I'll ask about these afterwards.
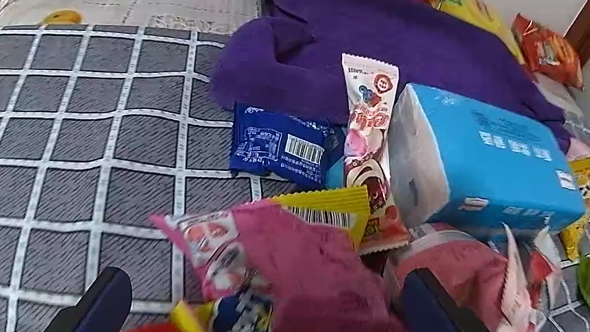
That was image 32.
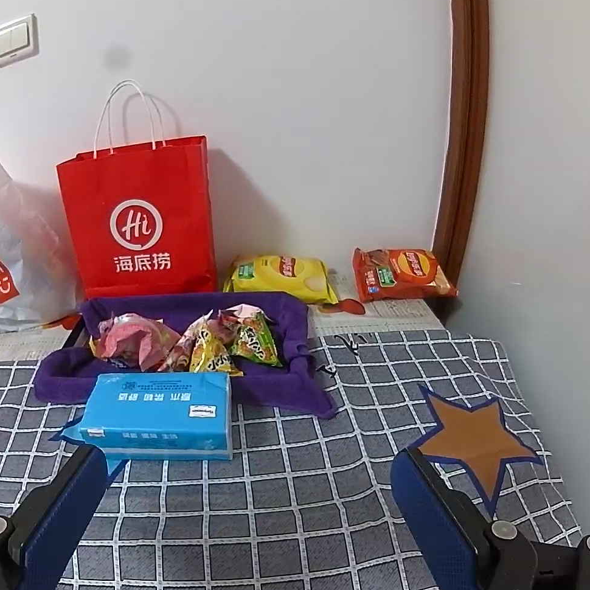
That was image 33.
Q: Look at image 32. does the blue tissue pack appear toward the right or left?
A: right
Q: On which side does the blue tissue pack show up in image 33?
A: left
